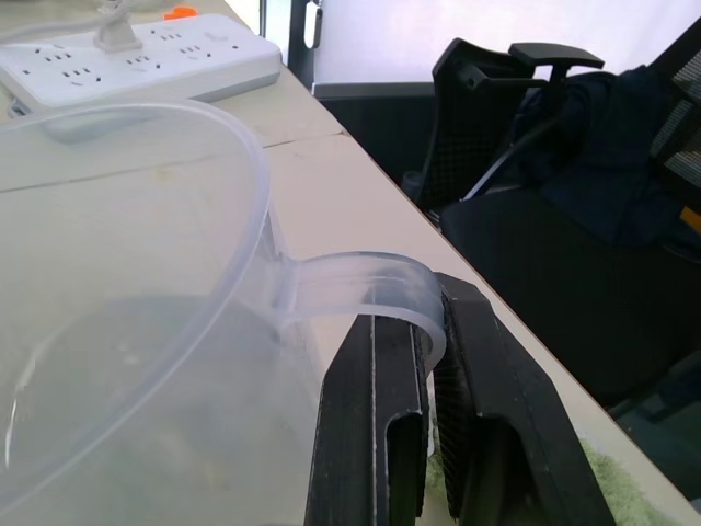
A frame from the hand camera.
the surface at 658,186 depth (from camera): 0.84 metres.
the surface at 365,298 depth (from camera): 0.08 metres.
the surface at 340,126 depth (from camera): 0.34 metres.
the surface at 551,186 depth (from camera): 0.88 metres.
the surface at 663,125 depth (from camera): 0.83 metres.
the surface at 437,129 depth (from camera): 0.85 metres.
